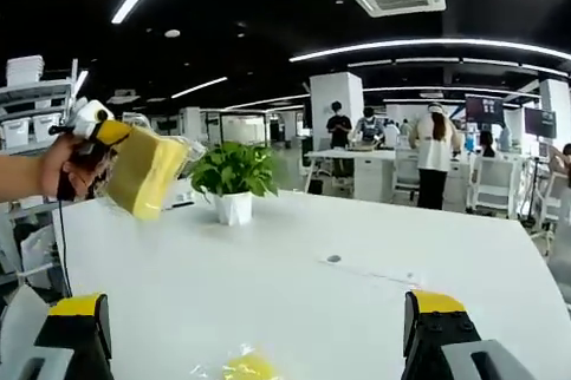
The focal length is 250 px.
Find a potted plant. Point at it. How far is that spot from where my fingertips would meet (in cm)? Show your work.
Where the fingertips would meet: at (278, 289), depth ≈ 12.8 cm
Potted plant: at (235, 171), depth ≈ 88.0 cm
Ahead = object depth - fingertip depth = 88.0 - 12.8 = 75.2 cm
Right of the fingertips ≈ -8.8 cm
Down from the fingertips ≈ -11.2 cm
Distance = √(ahead² + right² + down²) = √(75.2² + (-8.8)² + (-11.2)²) = 76.5 cm
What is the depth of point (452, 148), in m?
2.073
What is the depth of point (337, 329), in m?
0.377
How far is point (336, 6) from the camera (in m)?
2.451
